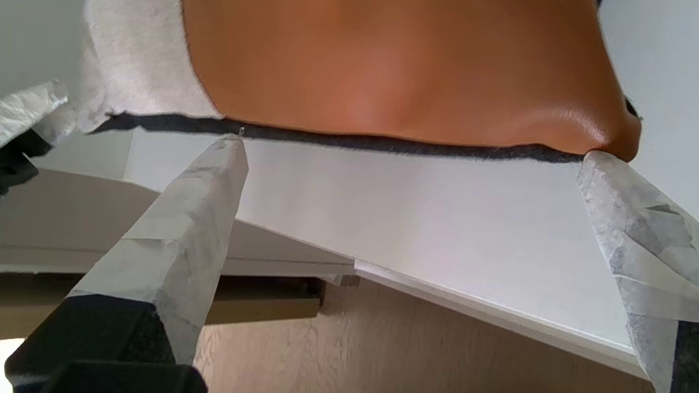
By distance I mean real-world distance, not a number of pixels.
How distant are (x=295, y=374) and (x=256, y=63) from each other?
1015 mm

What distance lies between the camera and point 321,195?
304 millimetres

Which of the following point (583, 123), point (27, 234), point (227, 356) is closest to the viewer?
point (583, 123)

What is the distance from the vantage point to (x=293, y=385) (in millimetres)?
1098

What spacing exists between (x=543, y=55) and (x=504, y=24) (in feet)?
0.05

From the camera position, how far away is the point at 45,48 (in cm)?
44.7

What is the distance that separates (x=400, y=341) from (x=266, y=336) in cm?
43.3

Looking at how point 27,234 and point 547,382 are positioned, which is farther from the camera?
point 547,382

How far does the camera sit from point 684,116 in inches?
6.37

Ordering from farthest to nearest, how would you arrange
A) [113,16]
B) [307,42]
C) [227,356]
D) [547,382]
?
1. [227,356]
2. [547,382]
3. [113,16]
4. [307,42]

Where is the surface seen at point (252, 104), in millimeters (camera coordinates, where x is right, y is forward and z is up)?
(-51, 235, 48)

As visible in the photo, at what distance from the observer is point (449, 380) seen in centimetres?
81.5

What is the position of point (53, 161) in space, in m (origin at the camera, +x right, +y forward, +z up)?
(-0.308, 0.477, 0.037)

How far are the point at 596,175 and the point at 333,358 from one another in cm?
98.2

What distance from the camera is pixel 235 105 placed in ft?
0.81

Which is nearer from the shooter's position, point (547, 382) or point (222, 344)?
point (547, 382)

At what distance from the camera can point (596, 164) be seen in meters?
0.11

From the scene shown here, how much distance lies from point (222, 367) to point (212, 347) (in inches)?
2.85

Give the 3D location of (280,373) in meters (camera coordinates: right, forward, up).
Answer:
(-0.170, 1.132, -0.439)

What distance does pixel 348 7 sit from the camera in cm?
16.3

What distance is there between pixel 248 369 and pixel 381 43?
1.22 metres

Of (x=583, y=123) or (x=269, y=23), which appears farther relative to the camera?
(x=269, y=23)

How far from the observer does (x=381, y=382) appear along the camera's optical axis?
918 millimetres
